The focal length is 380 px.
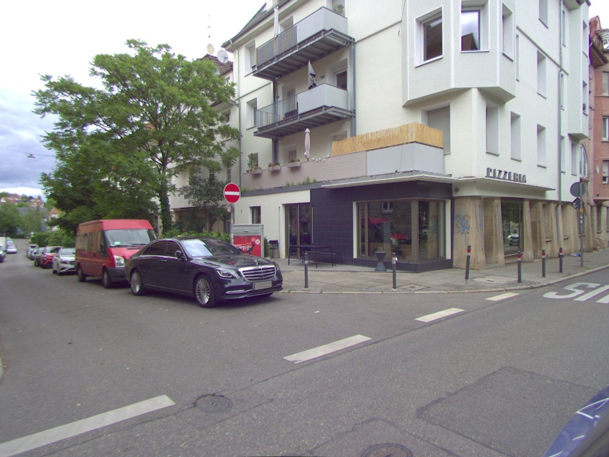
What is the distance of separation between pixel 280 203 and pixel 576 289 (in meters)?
11.4

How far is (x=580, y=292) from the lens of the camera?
9488mm

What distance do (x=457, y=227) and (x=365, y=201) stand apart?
373 centimetres

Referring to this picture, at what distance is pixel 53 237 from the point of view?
181 ft

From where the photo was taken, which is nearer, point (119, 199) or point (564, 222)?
point (119, 199)

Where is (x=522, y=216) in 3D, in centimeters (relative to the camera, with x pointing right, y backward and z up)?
(941, -1686, 53)

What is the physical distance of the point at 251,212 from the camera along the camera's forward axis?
19749 mm

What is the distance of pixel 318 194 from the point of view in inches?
620

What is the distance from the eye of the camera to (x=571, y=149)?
21.3 m

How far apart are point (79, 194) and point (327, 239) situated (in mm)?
24378

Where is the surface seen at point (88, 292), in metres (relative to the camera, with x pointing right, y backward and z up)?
(-6.25, -10.65, -1.79)

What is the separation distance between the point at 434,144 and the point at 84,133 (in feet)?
52.1

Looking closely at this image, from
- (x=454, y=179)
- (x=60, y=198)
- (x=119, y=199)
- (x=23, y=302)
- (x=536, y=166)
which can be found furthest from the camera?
(x=60, y=198)

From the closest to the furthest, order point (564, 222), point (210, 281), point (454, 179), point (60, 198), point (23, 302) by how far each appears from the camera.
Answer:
point (210, 281) < point (23, 302) < point (454, 179) < point (564, 222) < point (60, 198)

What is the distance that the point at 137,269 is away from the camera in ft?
32.3

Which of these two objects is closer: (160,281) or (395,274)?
(160,281)

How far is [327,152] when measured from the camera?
1850 centimetres

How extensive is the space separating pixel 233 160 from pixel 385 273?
14416mm

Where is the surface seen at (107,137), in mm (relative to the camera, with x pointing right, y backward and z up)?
(-9837, -18344, 4393)

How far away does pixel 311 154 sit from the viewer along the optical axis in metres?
19.4

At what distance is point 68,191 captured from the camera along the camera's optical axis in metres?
28.8

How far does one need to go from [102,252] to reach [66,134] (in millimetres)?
12405

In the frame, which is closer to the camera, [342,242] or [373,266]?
[373,266]
